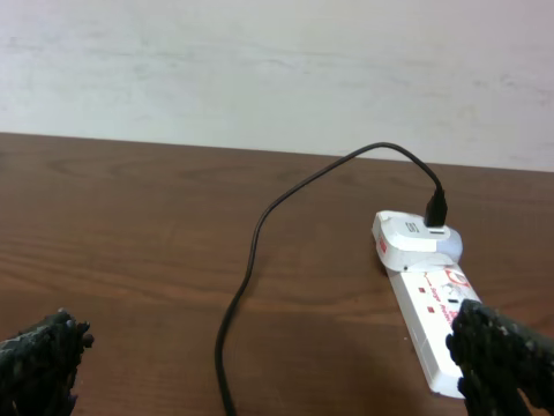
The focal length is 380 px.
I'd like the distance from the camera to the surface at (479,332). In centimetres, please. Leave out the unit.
8.6
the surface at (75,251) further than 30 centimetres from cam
Yes.
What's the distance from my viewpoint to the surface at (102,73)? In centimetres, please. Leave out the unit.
55.1
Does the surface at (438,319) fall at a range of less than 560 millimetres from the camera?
Yes.
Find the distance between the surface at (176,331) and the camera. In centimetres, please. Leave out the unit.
29.4
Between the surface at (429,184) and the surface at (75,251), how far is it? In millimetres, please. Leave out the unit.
468
